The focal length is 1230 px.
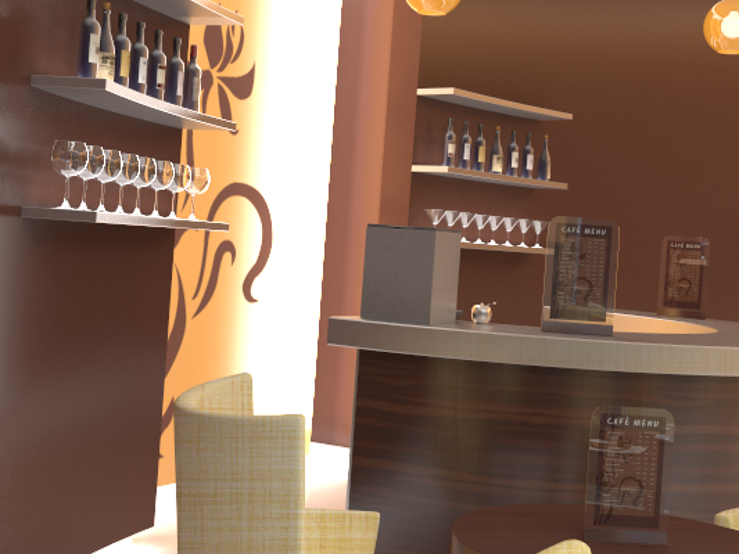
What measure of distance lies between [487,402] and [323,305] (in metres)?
4.12

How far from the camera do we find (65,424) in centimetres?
441

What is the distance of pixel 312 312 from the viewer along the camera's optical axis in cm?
773

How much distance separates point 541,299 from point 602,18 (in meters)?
1.98

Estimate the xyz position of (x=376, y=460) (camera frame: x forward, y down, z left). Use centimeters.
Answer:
(433, 64, -2)

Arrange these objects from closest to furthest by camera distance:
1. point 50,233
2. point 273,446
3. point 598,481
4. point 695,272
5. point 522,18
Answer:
point 273,446
point 598,481
point 50,233
point 695,272
point 522,18

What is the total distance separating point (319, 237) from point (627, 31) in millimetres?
2687

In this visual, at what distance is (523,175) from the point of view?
777cm

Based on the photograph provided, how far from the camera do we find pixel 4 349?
3.83 m

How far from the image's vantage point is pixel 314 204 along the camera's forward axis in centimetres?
765

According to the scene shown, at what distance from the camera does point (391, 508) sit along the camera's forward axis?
14.1 ft

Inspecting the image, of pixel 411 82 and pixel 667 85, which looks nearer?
pixel 411 82

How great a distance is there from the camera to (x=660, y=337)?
4.59 meters

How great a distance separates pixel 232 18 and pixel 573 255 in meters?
1.72

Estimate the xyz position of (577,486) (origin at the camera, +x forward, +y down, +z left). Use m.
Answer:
(4.24, 0.71, -0.70)

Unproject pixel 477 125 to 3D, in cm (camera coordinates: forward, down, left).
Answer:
(760, -94, -67)

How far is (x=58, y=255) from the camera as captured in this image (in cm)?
422

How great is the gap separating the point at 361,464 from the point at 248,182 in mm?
2989

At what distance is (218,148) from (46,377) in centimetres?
275

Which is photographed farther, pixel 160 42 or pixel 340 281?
pixel 340 281

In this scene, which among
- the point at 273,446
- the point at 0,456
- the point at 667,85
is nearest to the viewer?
the point at 273,446

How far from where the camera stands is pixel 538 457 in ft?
13.9

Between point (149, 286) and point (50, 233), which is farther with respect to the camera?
point (149, 286)
